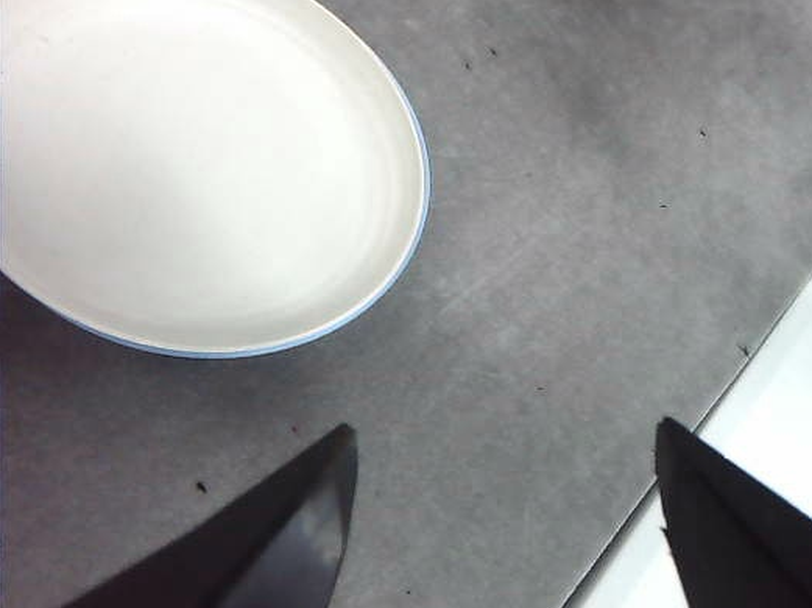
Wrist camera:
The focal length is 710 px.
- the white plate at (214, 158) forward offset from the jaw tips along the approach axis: 8.6 in
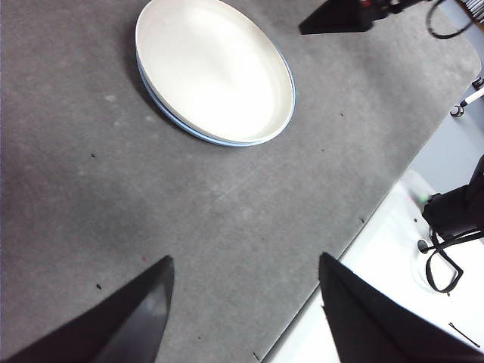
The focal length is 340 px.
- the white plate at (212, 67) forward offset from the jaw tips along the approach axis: 13.9 in
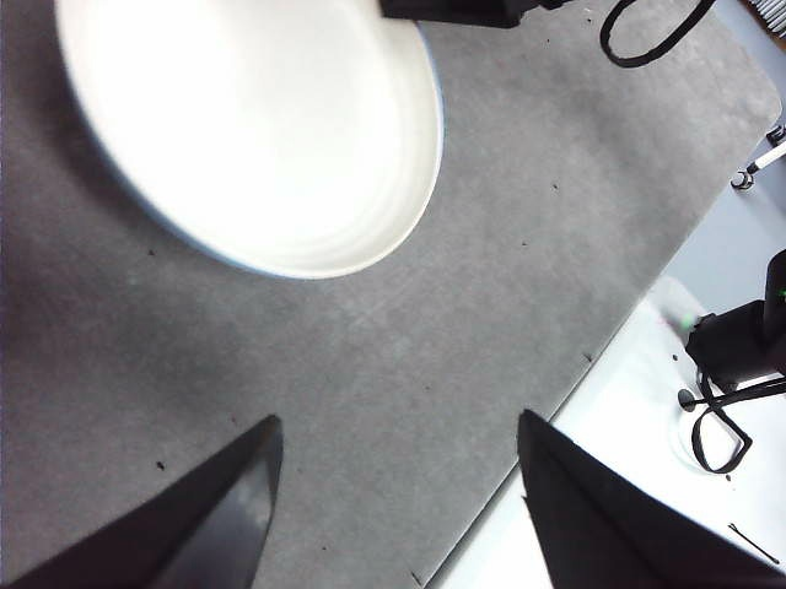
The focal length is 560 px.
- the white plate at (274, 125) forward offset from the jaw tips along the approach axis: 8.9 in
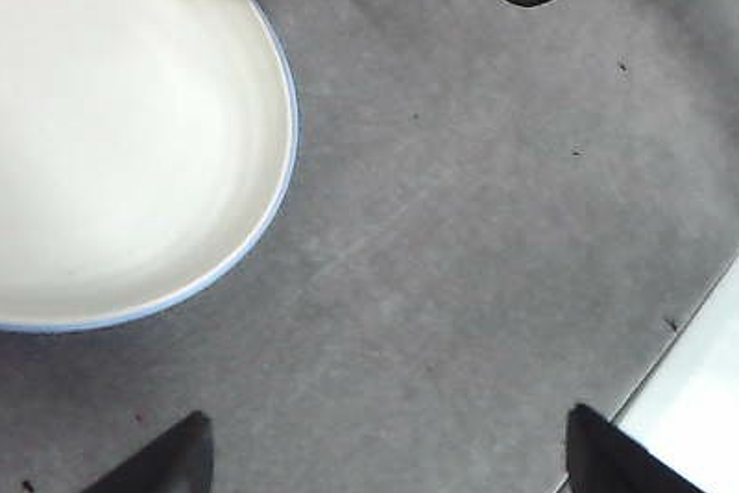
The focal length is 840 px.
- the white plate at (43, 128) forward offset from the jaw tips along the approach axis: 8.1 in
